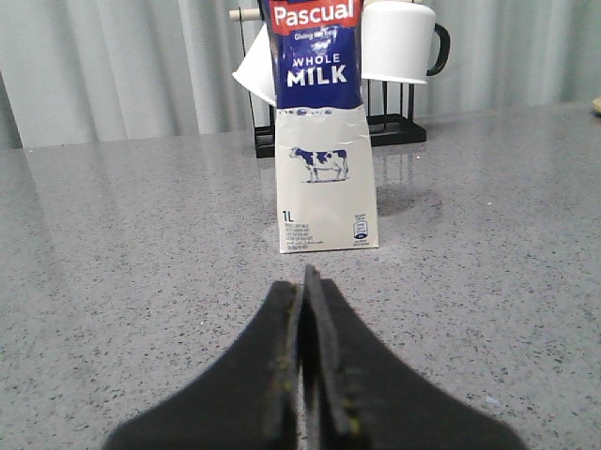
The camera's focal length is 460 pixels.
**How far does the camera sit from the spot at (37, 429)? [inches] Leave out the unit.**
8.2

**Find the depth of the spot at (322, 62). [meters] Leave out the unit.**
0.282

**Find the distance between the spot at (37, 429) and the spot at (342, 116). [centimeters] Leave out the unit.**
23.2

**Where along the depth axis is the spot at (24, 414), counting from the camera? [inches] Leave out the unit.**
8.6

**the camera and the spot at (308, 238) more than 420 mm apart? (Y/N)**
N

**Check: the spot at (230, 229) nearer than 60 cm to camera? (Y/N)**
Y

